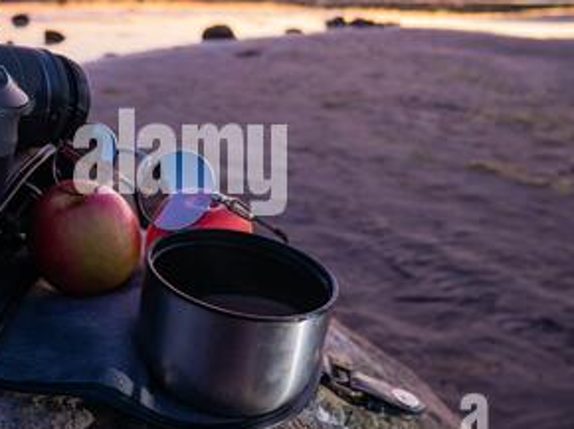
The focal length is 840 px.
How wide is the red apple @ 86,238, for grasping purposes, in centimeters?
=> 6.5 centimeters
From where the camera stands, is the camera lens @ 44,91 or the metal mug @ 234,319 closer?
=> The metal mug
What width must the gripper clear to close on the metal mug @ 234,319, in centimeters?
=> 8.9 centimeters
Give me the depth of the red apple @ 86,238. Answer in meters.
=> 0.461 meters
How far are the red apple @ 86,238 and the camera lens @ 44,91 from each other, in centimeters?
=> 10.5 centimeters
